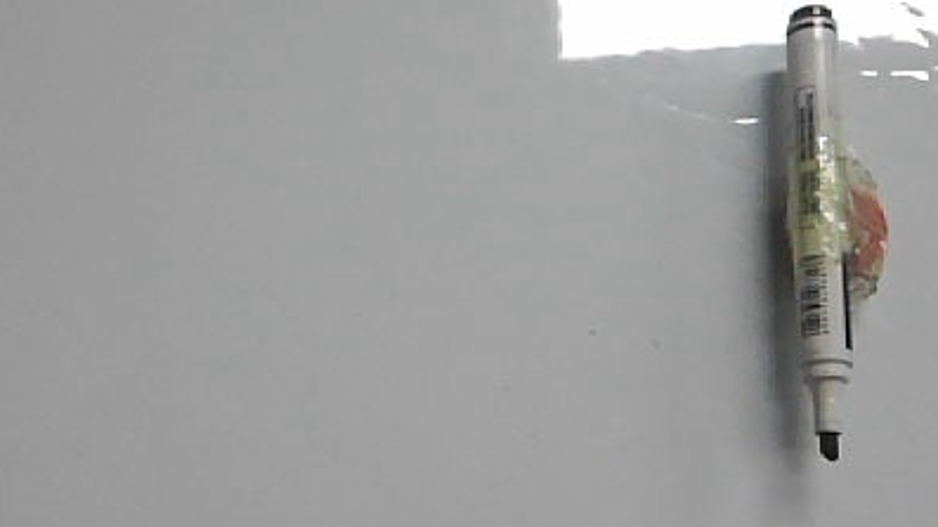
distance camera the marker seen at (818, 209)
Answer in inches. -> 12.9 in
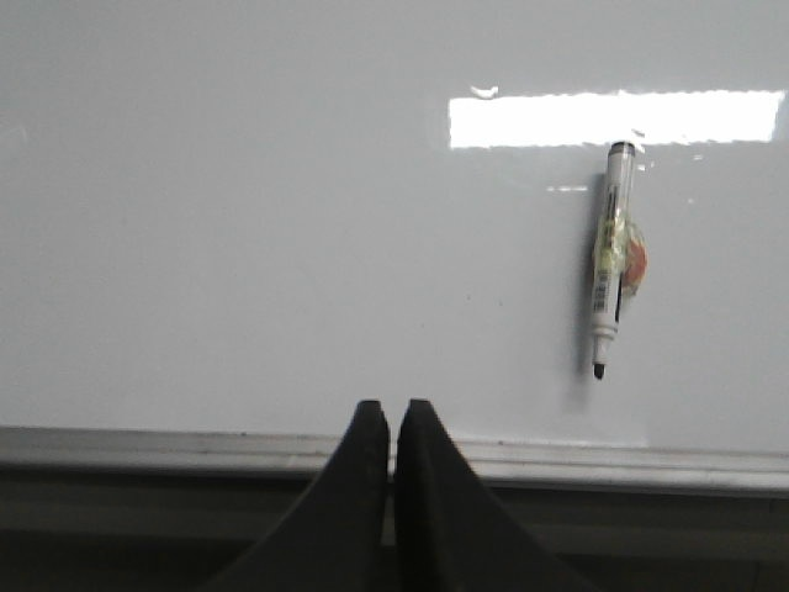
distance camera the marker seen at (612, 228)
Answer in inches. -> 13.1 in
